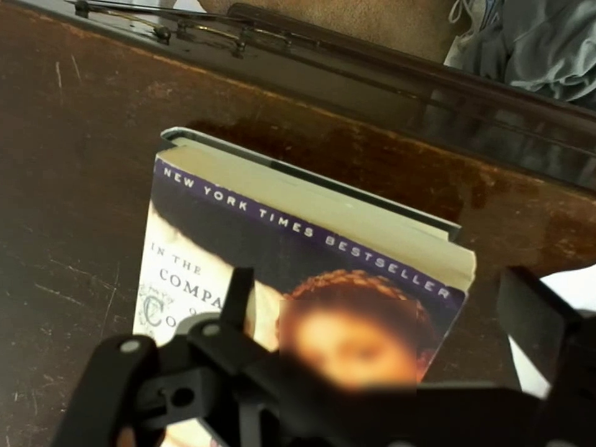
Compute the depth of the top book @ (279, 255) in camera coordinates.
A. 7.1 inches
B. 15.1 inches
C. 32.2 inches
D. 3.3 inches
A
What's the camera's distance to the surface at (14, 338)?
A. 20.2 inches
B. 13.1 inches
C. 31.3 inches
B
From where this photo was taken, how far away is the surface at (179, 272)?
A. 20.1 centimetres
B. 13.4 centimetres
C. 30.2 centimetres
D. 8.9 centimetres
A
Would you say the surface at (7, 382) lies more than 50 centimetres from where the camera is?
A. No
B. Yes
A
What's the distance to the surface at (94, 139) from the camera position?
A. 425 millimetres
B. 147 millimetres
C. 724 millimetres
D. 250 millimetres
D
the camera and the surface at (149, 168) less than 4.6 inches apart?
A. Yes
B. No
B
